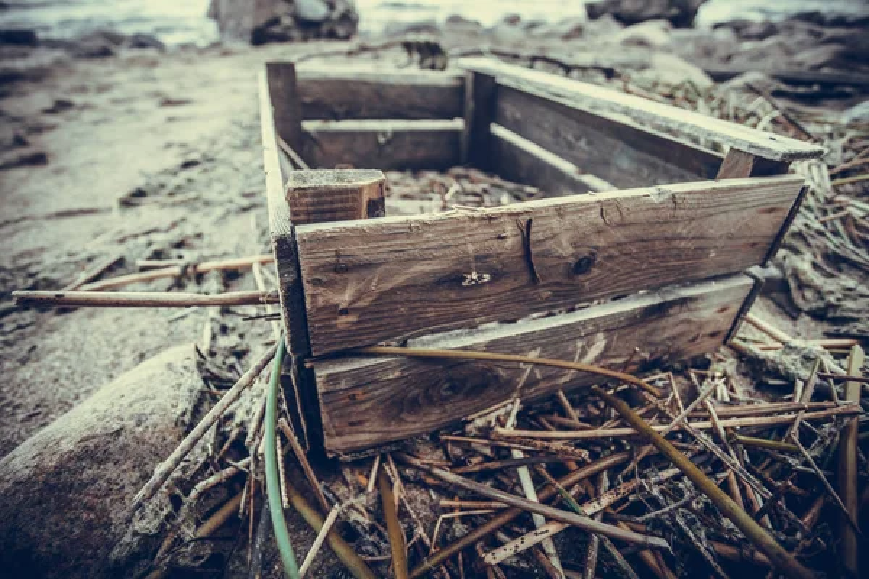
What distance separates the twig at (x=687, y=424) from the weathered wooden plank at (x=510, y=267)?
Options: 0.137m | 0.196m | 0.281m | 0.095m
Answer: 0.196m
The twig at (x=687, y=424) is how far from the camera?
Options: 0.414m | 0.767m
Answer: 0.414m
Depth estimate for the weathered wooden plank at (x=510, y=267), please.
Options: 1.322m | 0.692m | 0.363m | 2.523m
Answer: 0.363m
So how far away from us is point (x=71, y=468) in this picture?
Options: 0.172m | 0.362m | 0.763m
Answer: 0.362m
